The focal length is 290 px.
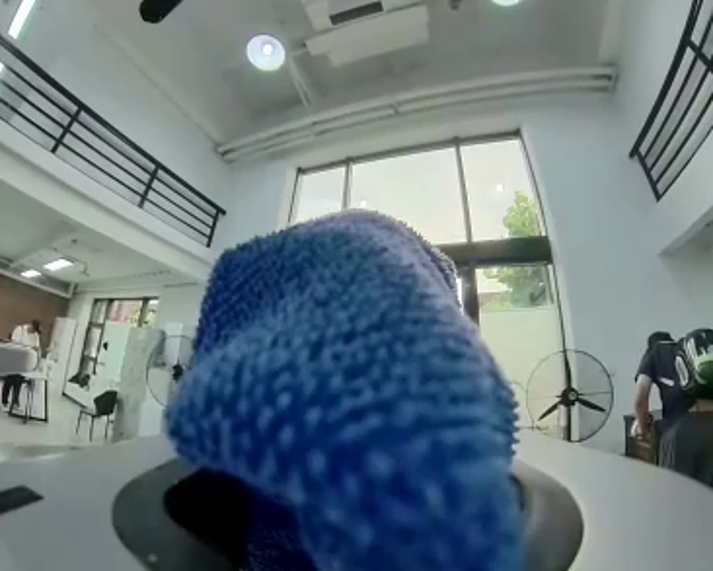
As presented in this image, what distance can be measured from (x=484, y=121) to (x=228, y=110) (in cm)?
427.9

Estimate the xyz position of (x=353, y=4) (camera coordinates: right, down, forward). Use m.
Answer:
(-0.009, -3.257, 2.598)

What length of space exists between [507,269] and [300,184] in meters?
3.396

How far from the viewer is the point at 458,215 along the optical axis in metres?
3.535

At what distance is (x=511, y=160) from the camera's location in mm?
3496

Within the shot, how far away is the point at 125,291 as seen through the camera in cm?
503.5

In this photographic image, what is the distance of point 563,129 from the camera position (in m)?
3.054

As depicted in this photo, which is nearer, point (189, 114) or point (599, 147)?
point (599, 147)

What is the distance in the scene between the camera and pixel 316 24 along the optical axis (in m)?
2.899

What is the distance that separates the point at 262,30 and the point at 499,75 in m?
3.539

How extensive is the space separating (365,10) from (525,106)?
248.8 cm

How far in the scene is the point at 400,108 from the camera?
3614 mm

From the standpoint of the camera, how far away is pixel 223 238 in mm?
4424

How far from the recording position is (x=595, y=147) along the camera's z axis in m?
2.822

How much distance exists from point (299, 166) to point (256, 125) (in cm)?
138.8

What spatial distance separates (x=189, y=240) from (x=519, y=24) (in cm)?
544.6

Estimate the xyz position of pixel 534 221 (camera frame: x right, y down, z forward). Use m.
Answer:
(2.130, -0.747, 3.169)

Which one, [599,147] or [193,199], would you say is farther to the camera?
[193,199]

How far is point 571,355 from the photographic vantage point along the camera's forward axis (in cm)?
226.8

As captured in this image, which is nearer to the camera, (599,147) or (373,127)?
(599,147)

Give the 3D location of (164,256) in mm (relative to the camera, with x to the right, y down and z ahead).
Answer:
(-2467, -357, 3362)
